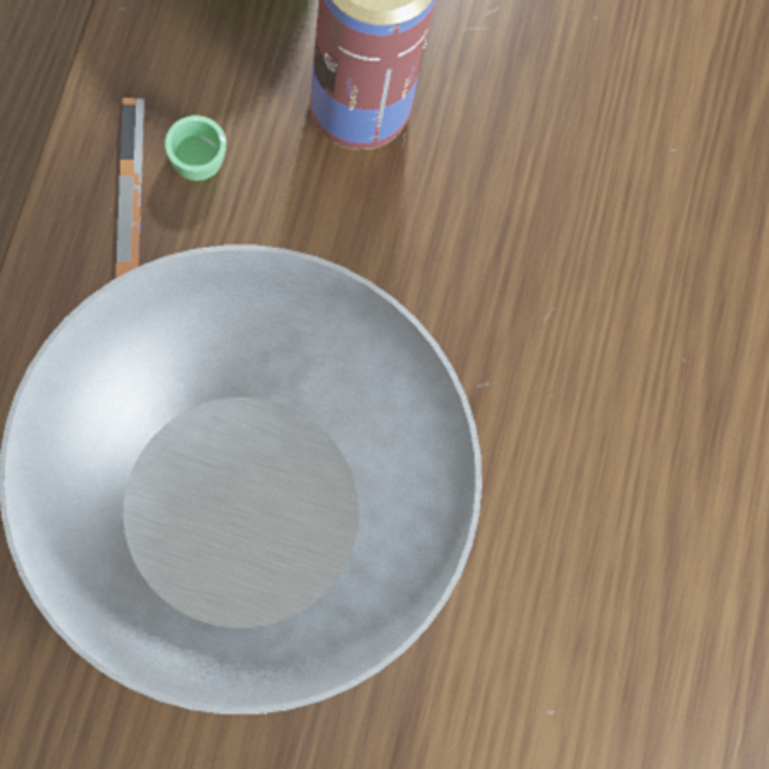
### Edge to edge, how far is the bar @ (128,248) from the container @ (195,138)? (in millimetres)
approximately 14 mm

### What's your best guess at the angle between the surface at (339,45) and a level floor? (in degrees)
approximately 90°

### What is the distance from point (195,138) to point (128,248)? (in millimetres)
approximately 71 mm

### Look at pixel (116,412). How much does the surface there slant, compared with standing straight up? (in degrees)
approximately 41°

